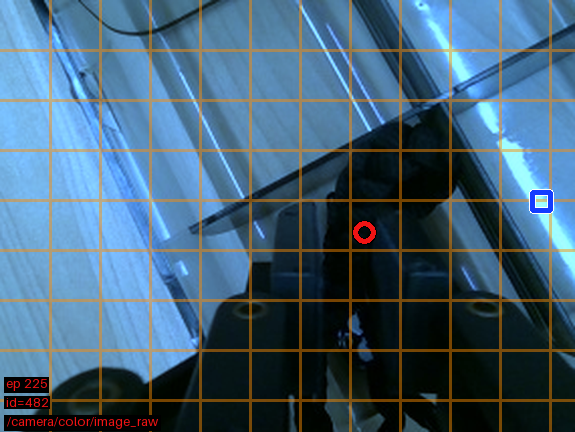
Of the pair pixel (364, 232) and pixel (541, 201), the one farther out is pixel (541, 201).
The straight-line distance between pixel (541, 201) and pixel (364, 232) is 58 mm.
